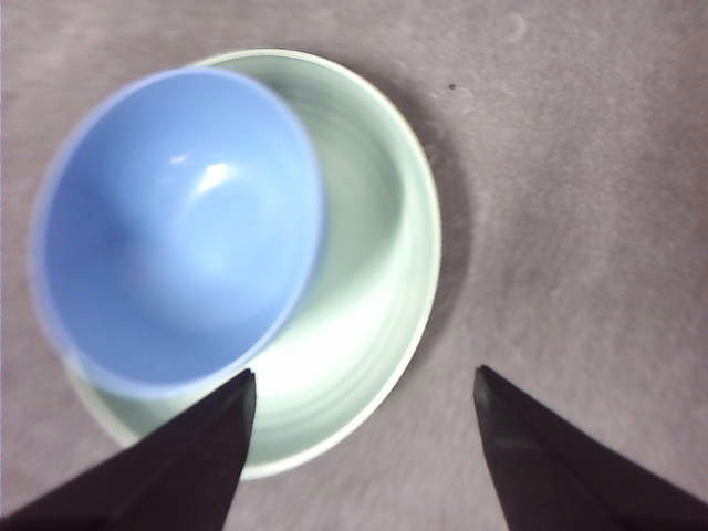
(1) Which object, point (602, 456) or point (44, 448), has more distance to the camera?
[a] point (602, 456) [b] point (44, 448)
Solution: b
(2) Relative to the camera, is point (624, 96) farther off than point (225, 214)?
[a] No [b] Yes
Solution: a
(3) How far does the camera sit from point (339, 375)?
[a] 11.7 centimeters [b] 23.1 centimeters
Solution: b
(4) Compute the depth of point (687, 446) in camera coordinates.
[a] 31.8 centimeters [b] 19.7 centimeters [c] 12.2 centimeters
Solution: b
(5) Tell me the distance between the camera and point (89, 167).
[a] 24.0 centimeters [b] 37.5 centimeters
Solution: a
(6) Next, the distance between point (602, 456) and point (687, 446).
[a] 15.3 centimeters [b] 32.5 centimeters
Solution: a
